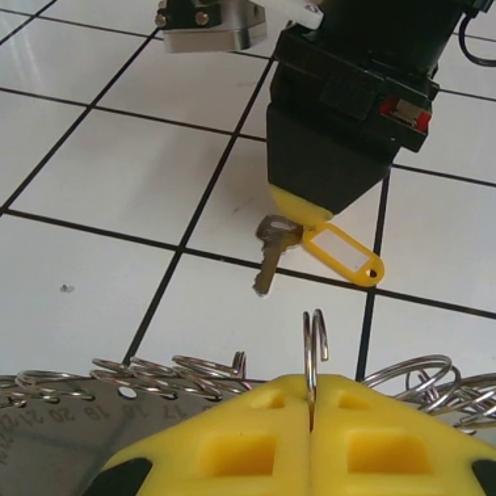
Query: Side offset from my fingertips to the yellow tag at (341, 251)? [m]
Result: 0.017 m right.
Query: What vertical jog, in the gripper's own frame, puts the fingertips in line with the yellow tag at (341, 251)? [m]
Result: 0.069 m down.
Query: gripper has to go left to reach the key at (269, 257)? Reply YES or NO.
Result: YES.
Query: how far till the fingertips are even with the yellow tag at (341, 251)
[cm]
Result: 17.0 cm.
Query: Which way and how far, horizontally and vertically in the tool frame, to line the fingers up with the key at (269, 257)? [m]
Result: 0.020 m left, then 0.069 m down.
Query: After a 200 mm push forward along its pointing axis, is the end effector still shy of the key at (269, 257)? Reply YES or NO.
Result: NO.
